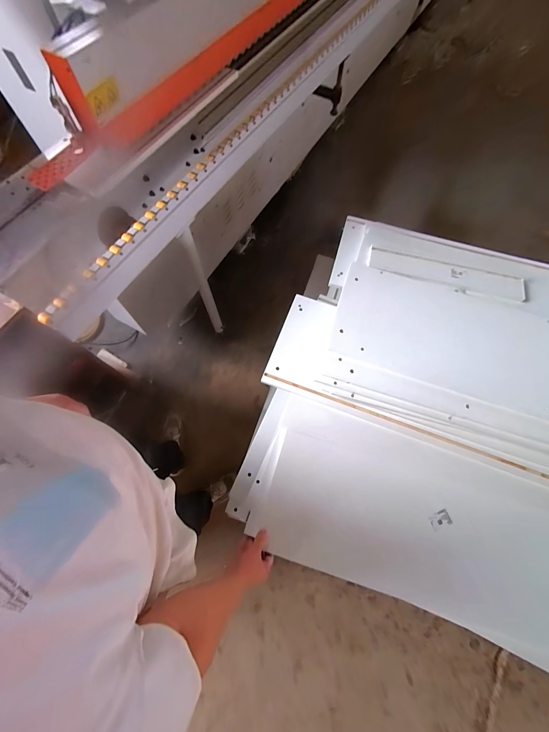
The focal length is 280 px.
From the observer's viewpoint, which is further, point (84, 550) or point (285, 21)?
point (285, 21)

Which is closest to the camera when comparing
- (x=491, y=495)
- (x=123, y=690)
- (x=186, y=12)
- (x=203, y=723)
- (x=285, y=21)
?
(x=123, y=690)

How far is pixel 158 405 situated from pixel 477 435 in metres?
1.36

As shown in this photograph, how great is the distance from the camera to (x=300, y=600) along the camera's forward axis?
3.968ft

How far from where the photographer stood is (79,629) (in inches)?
7.14

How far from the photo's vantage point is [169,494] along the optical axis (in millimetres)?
533

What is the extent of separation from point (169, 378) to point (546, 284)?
1.62 m

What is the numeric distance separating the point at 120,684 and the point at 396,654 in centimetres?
144.4

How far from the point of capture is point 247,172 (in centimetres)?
151.1

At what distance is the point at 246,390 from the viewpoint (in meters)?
1.54

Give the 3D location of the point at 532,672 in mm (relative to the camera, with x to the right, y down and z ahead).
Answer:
(1061, 1259, 1164)

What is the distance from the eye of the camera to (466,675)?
1.08 metres

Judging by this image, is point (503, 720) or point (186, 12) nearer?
point (186, 12)

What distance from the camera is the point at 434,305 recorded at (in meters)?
0.85

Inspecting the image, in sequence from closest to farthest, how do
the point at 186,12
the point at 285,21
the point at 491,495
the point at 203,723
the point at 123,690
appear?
the point at 123,690 < the point at 491,495 < the point at 186,12 < the point at 203,723 < the point at 285,21

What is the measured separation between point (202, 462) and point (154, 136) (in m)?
1.31

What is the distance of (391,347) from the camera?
0.80 meters

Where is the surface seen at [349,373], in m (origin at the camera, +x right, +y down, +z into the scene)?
(0.207, 0.022, 0.780)

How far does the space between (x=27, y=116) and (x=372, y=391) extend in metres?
1.66

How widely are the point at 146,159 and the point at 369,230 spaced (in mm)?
791

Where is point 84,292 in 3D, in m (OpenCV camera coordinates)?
(-0.503, -0.195, 0.751)

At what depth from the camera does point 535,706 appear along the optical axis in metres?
1.09
